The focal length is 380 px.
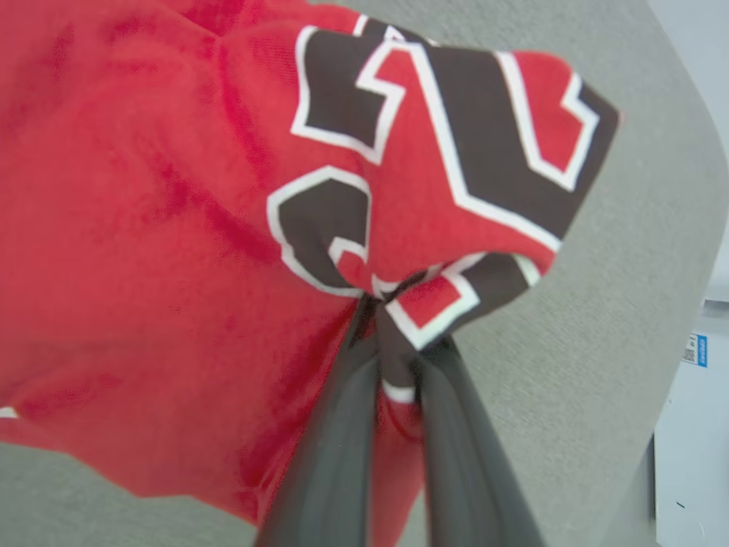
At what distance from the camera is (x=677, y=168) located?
262 mm

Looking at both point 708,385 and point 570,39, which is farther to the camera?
point 708,385

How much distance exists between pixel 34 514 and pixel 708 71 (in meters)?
0.705

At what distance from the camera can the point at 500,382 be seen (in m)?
0.200

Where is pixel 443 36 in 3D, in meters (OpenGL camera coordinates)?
(0.036, 0.108, -0.164)

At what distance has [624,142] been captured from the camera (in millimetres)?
226

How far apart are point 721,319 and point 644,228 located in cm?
75.3

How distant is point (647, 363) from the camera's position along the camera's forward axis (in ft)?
0.858

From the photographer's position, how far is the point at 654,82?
0.801 ft

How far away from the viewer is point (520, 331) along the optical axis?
201 mm

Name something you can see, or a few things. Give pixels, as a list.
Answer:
- cloth (134, 227)

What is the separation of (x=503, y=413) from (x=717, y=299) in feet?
2.988

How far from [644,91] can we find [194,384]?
0.314m

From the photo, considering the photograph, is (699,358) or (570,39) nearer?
(570,39)

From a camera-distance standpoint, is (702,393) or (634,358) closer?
(634,358)

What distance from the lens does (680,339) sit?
11.18 inches

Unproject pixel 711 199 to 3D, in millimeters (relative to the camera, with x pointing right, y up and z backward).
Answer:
(302, 65, -295)

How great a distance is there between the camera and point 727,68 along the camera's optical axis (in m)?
0.403
